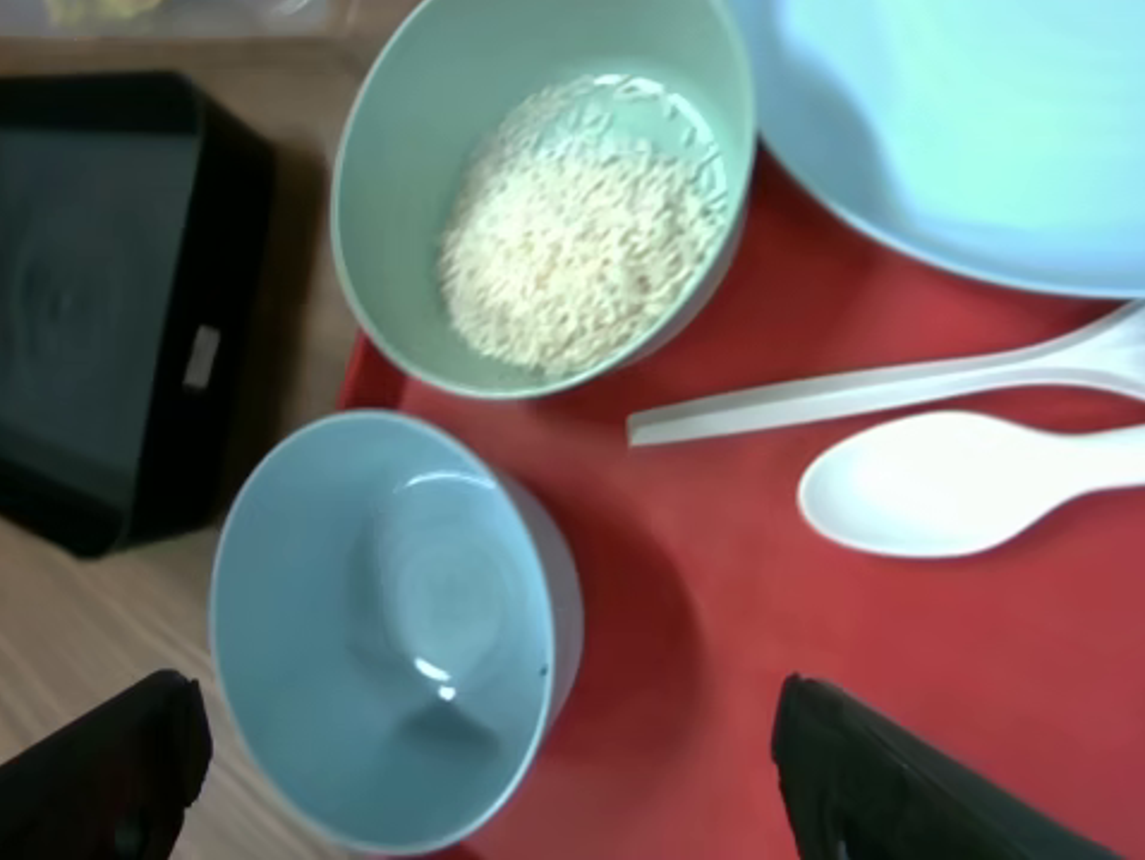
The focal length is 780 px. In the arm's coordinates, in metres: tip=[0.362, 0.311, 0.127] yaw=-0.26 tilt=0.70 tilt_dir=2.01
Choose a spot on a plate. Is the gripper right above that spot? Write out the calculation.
Plate: at (1028, 130)
Spot straight below the gripper: (724, 592)
Gap right in the picture ≈ 0.074 m
Gap up in the picture ≈ 0.112 m
Picture right, in the arm's axes = (cos(yaw), sin(yaw)) = (cos(-0.26), sin(-0.26)) = (0.966, -0.257)
Picture up, in the arm's axes = (-sin(yaw), cos(yaw)) = (0.257, 0.966)
Move = gap right * picture right + gap up * picture up = 0.074 * (0.966, -0.257) + 0.112 * (0.257, 0.966) = (0.100, 0.089) m
Target = tip + move = (0.362, 0.311) + (0.100, 0.089) = (0.462, 0.400) m
Distance to move = sqrt(0.100^2 + 0.089^2) = 0.134 m
Lined up (within 0.02 m)? 0.134 >= 0.02, so no
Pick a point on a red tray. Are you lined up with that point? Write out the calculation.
Red tray: at (738, 645)
Spot straight below the gripper: (724, 592)
Gap right in the picture ≈ 0.003 m
Gap up in the picture ≈ -0.015 m
Picture right, in the arm's axes = (cos(yaw), sin(yaw)) = (cos(-0.26), sin(-0.26)) = (0.966, -0.257)
Picture up, in the arm's axes = (-sin(yaw), cos(yaw)) = (0.257, 0.966)
Move = gap right * picture right + gap up * picture up = 0.003 * (0.966, -0.257) + (-0.015) * (0.257, 0.966) = (-0.001, -0.015) m
Target = tip + move = (0.362, 0.311) + (-0.001, -0.015) = (0.361, 0.296) m
Distance to move = sqrt((-0.001)^2 + (-0.015)^2) = 0.015 m
Lined up (within 0.02 m)? 0.015 < 0.02, so yes
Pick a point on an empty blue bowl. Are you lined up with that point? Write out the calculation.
Empty blue bowl: at (384, 626)
Spot straight below the gripper: (724, 592)
Gap right in the picture ≈ -0.114 m
Gap up in the picture ≈ -0.019 m
Picture right, in the arm's axes = (cos(yaw), sin(yaw)) = (cos(-0.26), sin(-0.26)) = (0.966, -0.257)
Picture up, in the arm's axes = (-sin(yaw), cos(yaw)) = (0.257, 0.966)
Move = gap right * picture right + gap up * picture up = -0.114 * (0.966, -0.257) + (-0.019) * (0.257, 0.966) = (-0.115, 0.011) m
Target = tip + move = (0.362, 0.311) + (-0.115, 0.011) = (0.247, 0.322) m
Distance to move = sqrt((-0.115)^2 + 0.011^2) = 0.116 m
Lined up (within 0.02 m)? 0.116 >= 0.02, so no
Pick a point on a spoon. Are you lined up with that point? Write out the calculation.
Spoon: at (1000, 477)
Spot straight below the gripper: (724, 592)
Gap right in the picture ≈ 0.063 m
Gap up in the picture ≈ 0.030 m
Picture right, in the arm's axes = (cos(yaw), sin(yaw)) = (cos(-0.26), sin(-0.26)) = (0.966, -0.257)
Picture up, in the arm's axes = (-sin(yaw), cos(yaw)) = (0.257, 0.966)
Move = gap right * picture right + gap up * picture up = 0.063 * (0.966, -0.257) + 0.030 * (0.257, 0.966) = (0.069, 0.013) m
Target = tip + move = (0.362, 0.311) + (0.069, 0.013) = (0.431, 0.324) m
Distance to move = sqrt(0.069^2 + 0.013^2) = 0.070 m
Lined up (within 0.02 m)? 0.070 >= 0.02, so no
